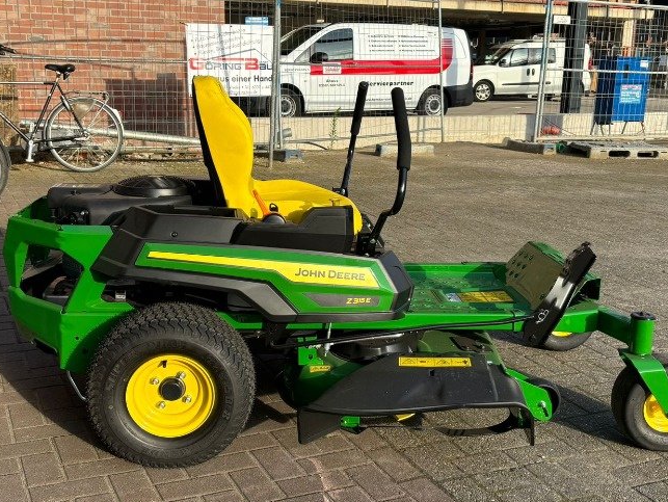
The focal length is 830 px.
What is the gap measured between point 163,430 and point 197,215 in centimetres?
81

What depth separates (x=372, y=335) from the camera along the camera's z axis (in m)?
3.21

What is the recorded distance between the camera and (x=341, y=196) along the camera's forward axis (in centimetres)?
373

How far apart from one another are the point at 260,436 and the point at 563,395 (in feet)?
4.60

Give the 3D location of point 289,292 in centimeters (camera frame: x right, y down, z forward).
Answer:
(-16, 15, 301)

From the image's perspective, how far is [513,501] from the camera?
284 centimetres

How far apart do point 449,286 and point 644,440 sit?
3.50ft

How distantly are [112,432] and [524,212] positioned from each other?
228 inches

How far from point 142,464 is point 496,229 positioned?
15.7 feet

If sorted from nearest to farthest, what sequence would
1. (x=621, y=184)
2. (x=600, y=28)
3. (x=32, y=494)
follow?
(x=32, y=494)
(x=621, y=184)
(x=600, y=28)

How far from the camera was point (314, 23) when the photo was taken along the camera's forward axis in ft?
50.1

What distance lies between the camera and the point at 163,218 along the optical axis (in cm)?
304

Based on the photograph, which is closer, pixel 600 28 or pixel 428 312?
pixel 428 312

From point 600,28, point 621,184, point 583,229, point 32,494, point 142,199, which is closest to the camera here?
point 32,494

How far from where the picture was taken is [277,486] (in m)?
2.91

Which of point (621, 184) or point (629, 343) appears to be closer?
point (629, 343)

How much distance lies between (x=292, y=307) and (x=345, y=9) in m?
18.7

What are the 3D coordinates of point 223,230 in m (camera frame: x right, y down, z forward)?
(-0.41, -0.08, 3.08)

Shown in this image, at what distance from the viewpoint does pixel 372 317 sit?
3.08 m

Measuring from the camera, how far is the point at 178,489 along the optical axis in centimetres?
288

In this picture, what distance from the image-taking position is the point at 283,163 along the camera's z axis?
1045 centimetres

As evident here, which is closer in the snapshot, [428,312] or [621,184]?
[428,312]

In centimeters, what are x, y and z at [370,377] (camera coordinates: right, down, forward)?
(13, 45, 295)
